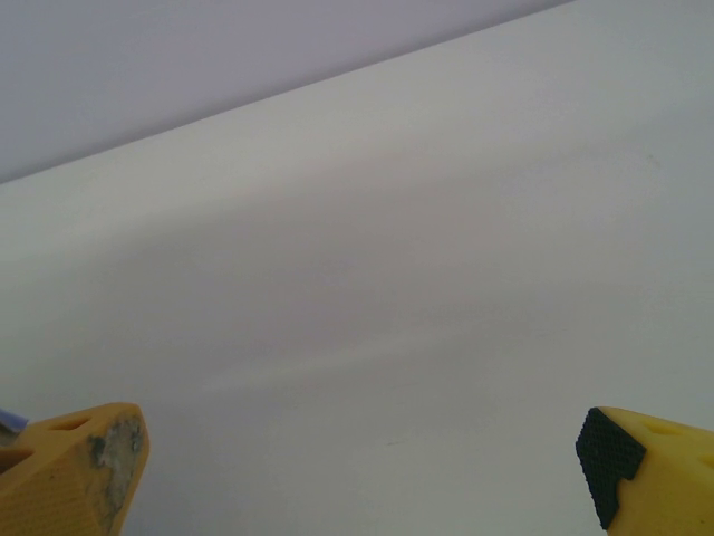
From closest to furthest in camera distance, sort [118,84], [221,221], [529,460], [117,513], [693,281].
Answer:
[117,513] → [529,460] → [693,281] → [221,221] → [118,84]

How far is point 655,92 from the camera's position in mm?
339

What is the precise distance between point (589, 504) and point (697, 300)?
12.9 cm

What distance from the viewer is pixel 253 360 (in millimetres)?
296

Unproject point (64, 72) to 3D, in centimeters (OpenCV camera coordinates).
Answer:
(-30.4, -20.1, 44.4)

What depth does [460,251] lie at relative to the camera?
0.991ft

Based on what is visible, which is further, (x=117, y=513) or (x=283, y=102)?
(x=283, y=102)

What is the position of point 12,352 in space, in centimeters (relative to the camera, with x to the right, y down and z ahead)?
(-29.1, 7.1, 36.2)

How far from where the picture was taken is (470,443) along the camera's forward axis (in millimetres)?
231

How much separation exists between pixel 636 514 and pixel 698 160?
306 millimetres

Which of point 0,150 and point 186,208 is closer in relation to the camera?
point 186,208

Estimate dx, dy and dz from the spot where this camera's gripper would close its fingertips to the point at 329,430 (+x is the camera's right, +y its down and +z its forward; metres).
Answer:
(-0.018, 0.060, 0.161)

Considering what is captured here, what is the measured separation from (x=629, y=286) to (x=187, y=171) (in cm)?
40.1

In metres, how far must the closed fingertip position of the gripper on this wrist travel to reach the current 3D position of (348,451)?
0.167

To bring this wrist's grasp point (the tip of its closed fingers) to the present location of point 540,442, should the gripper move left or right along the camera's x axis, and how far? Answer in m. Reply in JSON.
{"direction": "right", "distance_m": 0.092}

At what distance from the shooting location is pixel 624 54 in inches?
14.72

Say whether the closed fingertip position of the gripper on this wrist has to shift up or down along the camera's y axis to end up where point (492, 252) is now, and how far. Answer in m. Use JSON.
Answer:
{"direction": "up", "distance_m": 0.045}

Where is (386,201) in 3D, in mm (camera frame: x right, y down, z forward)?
(22, -52, 348)

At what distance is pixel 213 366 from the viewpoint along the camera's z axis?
30.2cm

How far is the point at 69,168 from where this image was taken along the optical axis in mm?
516

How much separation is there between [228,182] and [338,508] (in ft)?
0.993

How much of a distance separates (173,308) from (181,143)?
8.79 inches

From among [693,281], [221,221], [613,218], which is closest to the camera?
[693,281]

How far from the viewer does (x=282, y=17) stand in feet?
1.412

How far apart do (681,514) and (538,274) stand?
0.730 ft

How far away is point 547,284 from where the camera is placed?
0.271 m

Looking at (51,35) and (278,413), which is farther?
(51,35)
